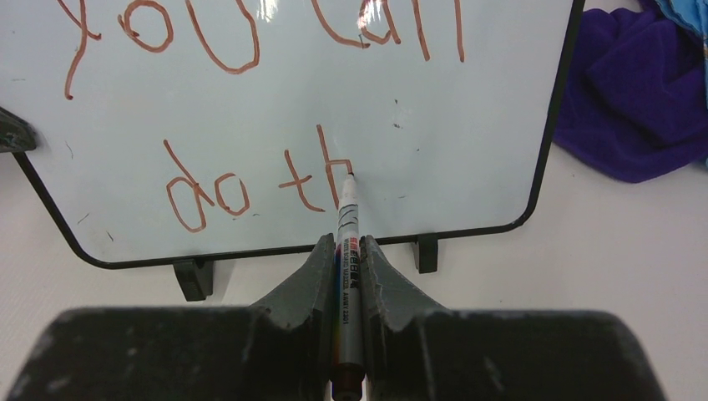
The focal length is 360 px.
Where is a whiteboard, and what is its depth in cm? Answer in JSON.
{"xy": [237, 95], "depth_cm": 18.4}
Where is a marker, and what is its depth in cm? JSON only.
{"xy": [347, 342], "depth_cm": 9.2}
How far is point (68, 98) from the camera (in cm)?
18.3
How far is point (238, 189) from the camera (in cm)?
21.3
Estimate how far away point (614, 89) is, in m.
0.301
